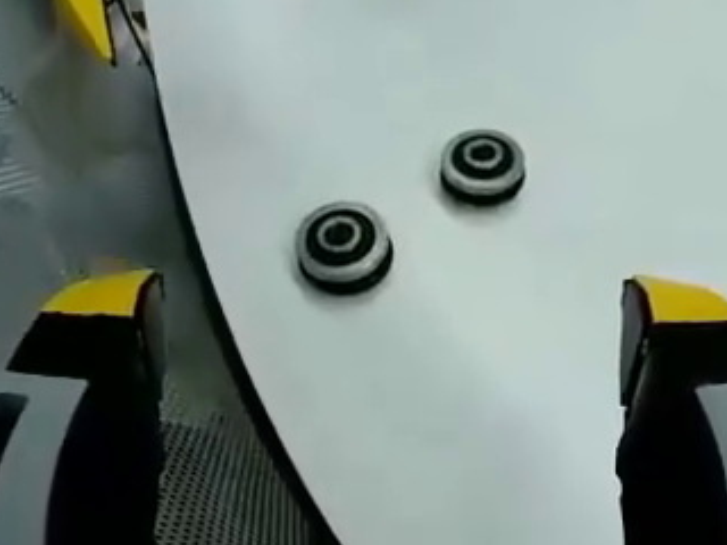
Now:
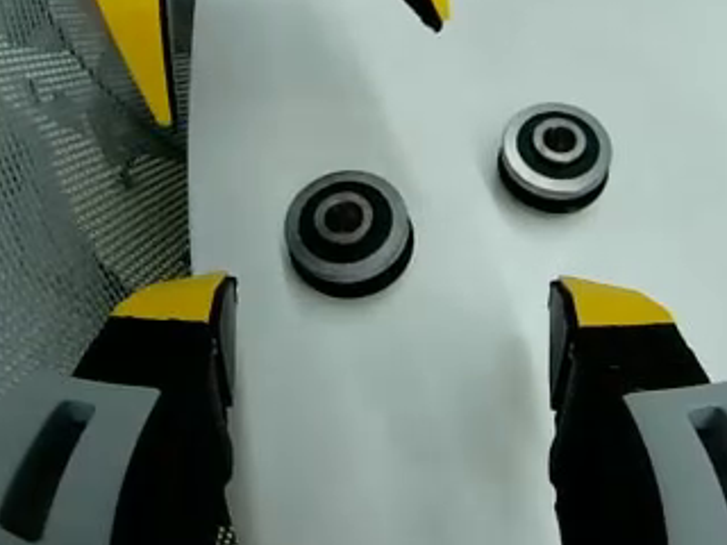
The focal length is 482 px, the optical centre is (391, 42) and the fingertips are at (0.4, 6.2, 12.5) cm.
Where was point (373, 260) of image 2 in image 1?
[365, 262]
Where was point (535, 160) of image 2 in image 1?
[467, 170]
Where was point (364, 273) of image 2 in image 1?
[360, 272]
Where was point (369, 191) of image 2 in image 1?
[354, 214]
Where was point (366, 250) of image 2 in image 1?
[359, 255]
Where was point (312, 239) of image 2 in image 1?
[317, 251]
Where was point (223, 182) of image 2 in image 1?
[227, 227]
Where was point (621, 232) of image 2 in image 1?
[544, 216]
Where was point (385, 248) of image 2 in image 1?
[373, 252]
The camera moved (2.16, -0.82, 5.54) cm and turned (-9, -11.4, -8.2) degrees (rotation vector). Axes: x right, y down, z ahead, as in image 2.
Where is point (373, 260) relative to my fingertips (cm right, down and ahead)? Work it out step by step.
In image 1: (365, 262)
Lens distortion: large, but it mostly cancels out here
With the camera's turn undone = (365, 262) rotated by (9, 11.4, 8.2) degrees = (436, 178)
Parallax in y = 178 - 260 = -82 px
Pixels from centre = 178 - 42 = 136 px
Depth = (focal length * move down - pixels from centre * move ahead) / parallax = (482 * (-0.82) - 136 * 5.54) / (-82) = (-395.24 - 753.44) / (-82) = -1148.68 / (-82) = 14.0 cm
Right of the camera: about -0.6 cm
Down from the camera: about 6.8 cm
From the fingertips = (right, down, depth) - fingertips = (-0.6, 6.8, 14.0) - (0.4, 6.2, 12.5) = (-1.0, 0.6, 1.5) cm
Between the fingers? maybe
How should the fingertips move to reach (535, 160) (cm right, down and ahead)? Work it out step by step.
In image 1: (467, 170)
Lens distortion: small
With the camera's turn undone = (467, 170) rotated by (9, 11.4, 8.2) degrees = (551, 112)
Parallax in y = 112 - 160 = -48 px
Pixels from centre = 112 - 42 = 70 px
Depth = (focal length * move down - pixels from centre * move ahead) / parallax = (482 * (-0.82) - 70 * 5.54) / (-48) = (-395.24 - 387.8) / (-48) = -783.04 / (-48) = 16.3 cm
Right of the camera: about 5.1 cm
Down from the camera: about 4.2 cm
From the fingertips = (right, down, depth) - fingertips = (5.1, 4.2, 16.3) - (0.4, 6.2, 12.5) = (4.7, -2.0, 3.8) cm
Between the fingers? no
